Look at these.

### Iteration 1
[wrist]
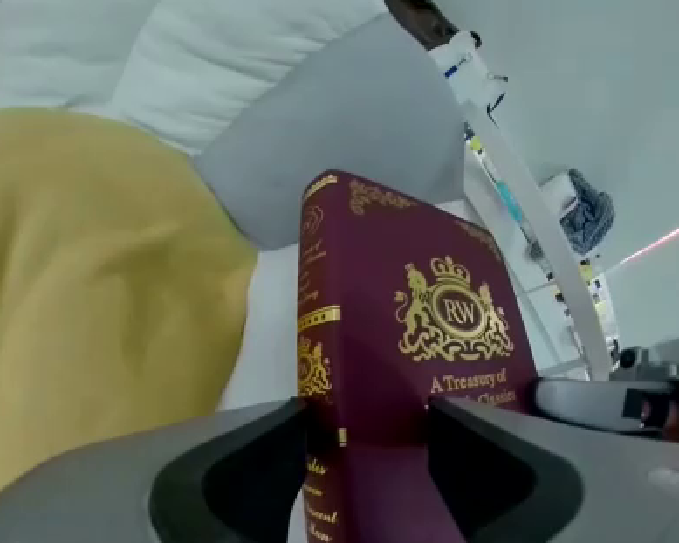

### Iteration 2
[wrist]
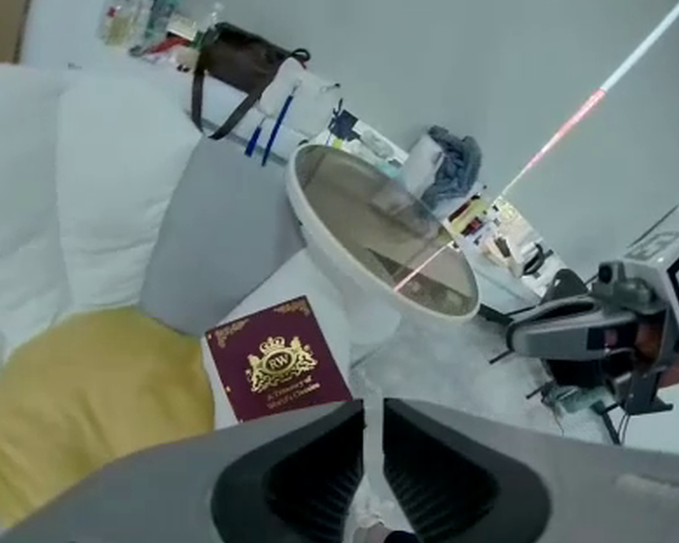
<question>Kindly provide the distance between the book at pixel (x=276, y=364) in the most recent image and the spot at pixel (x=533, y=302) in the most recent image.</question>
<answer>186.2 cm</answer>
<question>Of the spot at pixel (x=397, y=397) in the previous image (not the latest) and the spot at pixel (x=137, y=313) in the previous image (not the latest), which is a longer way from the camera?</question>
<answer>the spot at pixel (x=137, y=313) in the previous image (not the latest)</answer>
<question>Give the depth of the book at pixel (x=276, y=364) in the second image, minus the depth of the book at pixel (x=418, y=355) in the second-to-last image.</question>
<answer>25.6 cm</answer>
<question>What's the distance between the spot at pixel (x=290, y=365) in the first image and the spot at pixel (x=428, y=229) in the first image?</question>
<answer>13.8 cm</answer>
